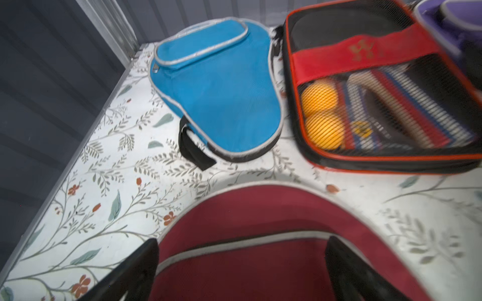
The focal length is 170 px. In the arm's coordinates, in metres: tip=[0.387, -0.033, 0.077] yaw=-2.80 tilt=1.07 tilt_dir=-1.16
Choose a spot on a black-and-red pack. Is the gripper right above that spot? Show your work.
Black-and-red pack: at (385, 109)
Spot straight below the gripper: (250, 255)
Error right in the picture ≈ 0.141 m
Error up in the picture ≈ 0.112 m
Picture right, in the arm's axes = (cos(yaw), sin(yaw)) = (cos(-2.80), sin(-2.80)) = (-0.942, -0.335)
Picture up, in the arm's axes = (-sin(yaw), cos(yaw)) = (0.335, -0.942)
Move = error right × picture right + error up × picture up = 0.141 × (-0.942, -0.335) + 0.112 × (0.335, -0.942) = (-0.095, -0.153) m
New position = tip + move = (0.387, -0.033) + (-0.095, -0.153) = (0.292, -0.186) m
Distance to move = √((-0.095)² + (-0.153)²) = 0.180 m
Lined up (within 0.02 m)? 0.180 ≥ 0.02, so no
